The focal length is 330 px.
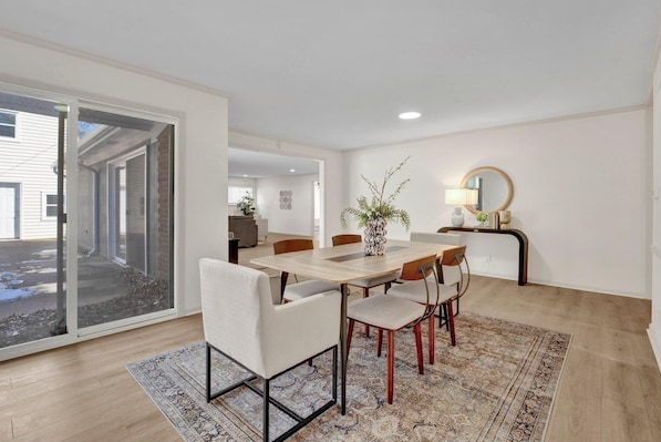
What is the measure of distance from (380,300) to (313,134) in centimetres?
369

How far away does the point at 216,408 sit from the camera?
1.80 m

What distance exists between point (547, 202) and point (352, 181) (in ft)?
11.2

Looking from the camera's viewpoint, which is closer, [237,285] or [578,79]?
[237,285]

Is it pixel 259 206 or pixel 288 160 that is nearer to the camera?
pixel 288 160

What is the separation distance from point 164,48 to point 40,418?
2434 millimetres

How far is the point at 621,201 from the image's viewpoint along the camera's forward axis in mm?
3911

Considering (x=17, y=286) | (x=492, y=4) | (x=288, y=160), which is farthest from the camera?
(x=288, y=160)

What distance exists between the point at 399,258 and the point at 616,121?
3.63m

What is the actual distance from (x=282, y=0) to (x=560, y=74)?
8.23 feet

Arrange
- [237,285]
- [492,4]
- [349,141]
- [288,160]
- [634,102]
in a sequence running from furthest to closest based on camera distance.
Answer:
[288,160] → [349,141] → [634,102] → [492,4] → [237,285]

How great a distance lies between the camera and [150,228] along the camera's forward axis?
3078mm

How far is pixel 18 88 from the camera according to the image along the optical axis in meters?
2.28

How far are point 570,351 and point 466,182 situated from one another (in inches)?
119

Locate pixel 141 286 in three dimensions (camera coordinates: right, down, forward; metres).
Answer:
(-1.75, 0.60, 3.03)

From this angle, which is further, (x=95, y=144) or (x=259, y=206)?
(x=259, y=206)

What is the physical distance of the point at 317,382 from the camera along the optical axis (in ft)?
6.79

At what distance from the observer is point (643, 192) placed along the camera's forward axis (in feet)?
12.4

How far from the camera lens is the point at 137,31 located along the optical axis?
2.19 m

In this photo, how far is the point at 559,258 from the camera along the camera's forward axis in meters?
4.36

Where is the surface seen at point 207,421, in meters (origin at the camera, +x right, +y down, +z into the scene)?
(-0.63, 1.02, 1.69)

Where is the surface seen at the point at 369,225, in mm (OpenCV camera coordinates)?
(308, 34, 2593)

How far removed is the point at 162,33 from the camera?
7.27ft
